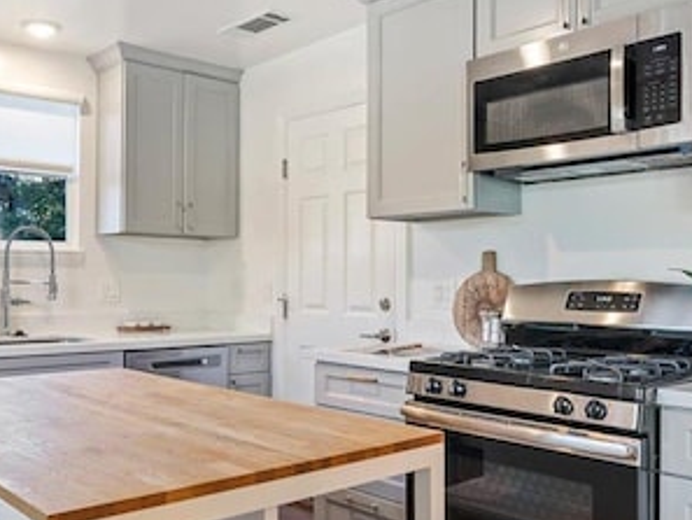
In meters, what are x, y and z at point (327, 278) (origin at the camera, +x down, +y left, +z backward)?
(0.10, 0.11, -4.07)

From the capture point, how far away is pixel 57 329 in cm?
401

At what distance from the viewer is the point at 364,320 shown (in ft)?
12.6

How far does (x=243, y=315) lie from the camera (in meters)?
4.55

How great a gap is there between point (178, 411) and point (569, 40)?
1842 mm

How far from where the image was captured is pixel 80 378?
7.00 feet

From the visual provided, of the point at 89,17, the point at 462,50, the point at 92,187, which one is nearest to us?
the point at 462,50

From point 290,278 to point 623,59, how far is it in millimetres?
2201

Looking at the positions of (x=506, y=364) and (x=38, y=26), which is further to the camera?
(x=38, y=26)

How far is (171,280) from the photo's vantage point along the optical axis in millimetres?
4612

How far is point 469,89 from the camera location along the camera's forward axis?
2.95 metres

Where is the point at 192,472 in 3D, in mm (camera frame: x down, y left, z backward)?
(326, 236, -1128)

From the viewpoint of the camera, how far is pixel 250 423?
60.2 inches

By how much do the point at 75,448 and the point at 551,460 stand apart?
1472 millimetres

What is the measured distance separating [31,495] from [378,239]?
2.92 meters

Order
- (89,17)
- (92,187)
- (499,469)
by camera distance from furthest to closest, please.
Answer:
(92,187), (89,17), (499,469)

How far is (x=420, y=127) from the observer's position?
3.14 metres

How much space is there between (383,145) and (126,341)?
60.2 inches

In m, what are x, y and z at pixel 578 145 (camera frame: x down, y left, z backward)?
(-0.37, -0.74, -2.65)

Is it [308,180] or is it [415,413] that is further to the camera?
[308,180]

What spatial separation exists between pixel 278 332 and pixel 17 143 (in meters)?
1.78

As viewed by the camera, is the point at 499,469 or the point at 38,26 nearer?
the point at 499,469

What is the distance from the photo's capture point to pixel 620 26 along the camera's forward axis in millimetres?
2569
